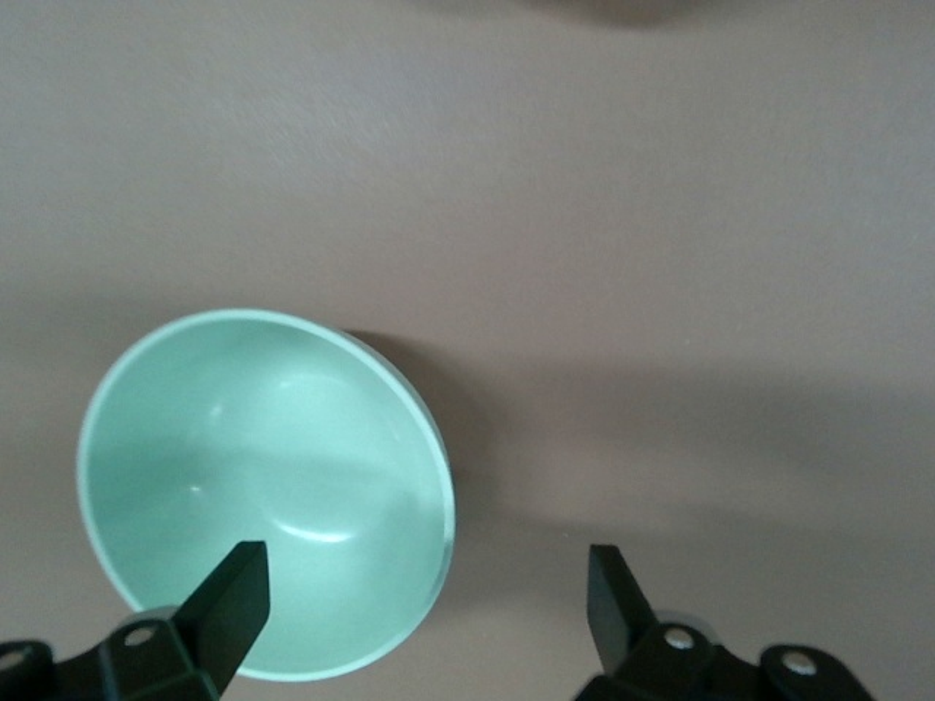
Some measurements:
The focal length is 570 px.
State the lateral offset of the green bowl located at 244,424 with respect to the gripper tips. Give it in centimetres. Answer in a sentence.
Relative to the jaws, the side-to-side position of the green bowl located at 244,424 is 8.4 cm to the left.

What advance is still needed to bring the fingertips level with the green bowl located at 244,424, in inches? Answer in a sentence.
The fingertips would come level with the green bowl located at 244,424 after a forward move of 3.1 in.

